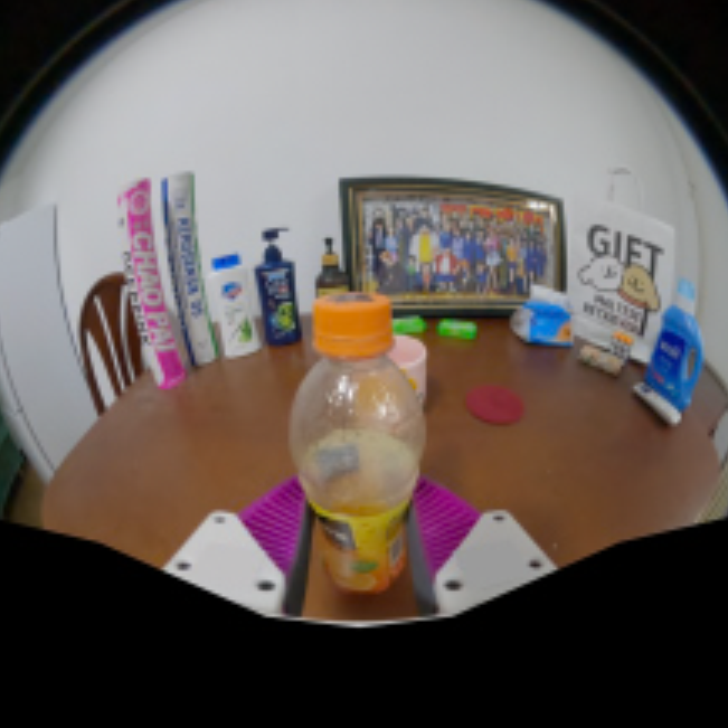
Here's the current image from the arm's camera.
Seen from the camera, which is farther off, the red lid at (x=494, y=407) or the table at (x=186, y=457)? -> The red lid
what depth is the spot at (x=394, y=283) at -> About 27.1 inches
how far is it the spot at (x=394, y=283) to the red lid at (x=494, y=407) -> About 16.3 inches
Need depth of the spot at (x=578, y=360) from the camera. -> About 19.2 inches
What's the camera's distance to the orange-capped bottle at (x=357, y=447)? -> About 3.6 inches
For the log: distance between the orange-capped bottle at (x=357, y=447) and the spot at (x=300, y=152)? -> About 30.9 inches
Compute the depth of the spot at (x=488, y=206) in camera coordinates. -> About 24.6 inches
